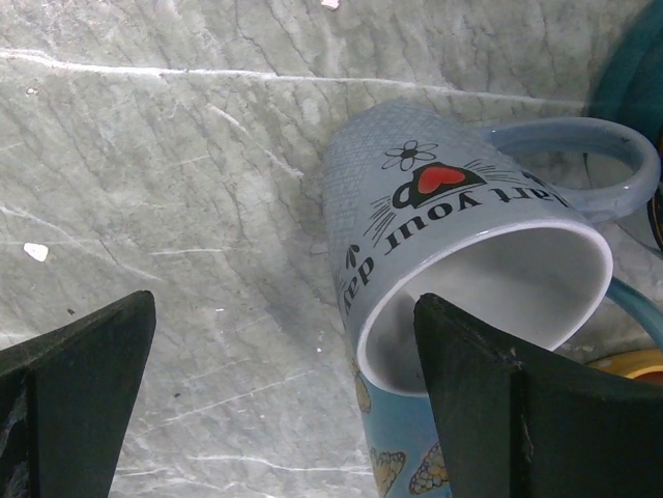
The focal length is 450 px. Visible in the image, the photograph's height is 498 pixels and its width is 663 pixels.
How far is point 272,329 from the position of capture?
0.225m

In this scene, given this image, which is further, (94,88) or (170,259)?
(170,259)

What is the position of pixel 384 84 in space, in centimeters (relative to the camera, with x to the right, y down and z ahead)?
(2.0, -6.4, 17.6)

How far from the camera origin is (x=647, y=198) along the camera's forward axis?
13.3 cm

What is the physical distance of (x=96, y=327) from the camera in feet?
0.345

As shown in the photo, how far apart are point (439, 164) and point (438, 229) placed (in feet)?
0.090

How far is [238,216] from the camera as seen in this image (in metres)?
0.194

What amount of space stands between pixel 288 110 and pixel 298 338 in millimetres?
114

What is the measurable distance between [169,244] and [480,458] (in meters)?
0.150

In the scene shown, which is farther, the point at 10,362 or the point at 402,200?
the point at 402,200

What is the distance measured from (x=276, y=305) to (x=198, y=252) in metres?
0.046

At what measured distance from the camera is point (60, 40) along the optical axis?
0.502 feet

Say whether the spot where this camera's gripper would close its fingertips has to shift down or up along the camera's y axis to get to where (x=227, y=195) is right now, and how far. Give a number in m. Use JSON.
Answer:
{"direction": "up", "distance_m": 0.041}

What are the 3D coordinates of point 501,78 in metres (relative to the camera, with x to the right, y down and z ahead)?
(0.067, -0.067, 0.181)

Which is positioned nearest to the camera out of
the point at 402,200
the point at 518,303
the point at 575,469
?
the point at 575,469

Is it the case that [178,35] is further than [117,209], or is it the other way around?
[117,209]

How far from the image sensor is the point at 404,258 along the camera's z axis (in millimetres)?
112

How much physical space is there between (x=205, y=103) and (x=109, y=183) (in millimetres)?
53

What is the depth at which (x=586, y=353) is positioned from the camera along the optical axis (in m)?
0.260

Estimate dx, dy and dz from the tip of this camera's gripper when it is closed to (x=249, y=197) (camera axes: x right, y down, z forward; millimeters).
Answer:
(-20, -40, 42)

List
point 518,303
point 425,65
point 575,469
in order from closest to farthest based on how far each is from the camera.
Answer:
point 575,469 → point 518,303 → point 425,65

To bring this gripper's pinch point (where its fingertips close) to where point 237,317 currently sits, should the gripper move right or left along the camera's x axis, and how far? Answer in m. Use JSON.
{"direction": "left", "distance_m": 0.030}

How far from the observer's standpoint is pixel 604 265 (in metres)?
0.123

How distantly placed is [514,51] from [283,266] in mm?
129

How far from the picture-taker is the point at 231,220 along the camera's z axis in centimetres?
19.4

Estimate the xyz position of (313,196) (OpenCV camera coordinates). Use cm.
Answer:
(-0.8, -2.3, 19.4)

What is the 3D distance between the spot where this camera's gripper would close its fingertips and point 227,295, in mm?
72
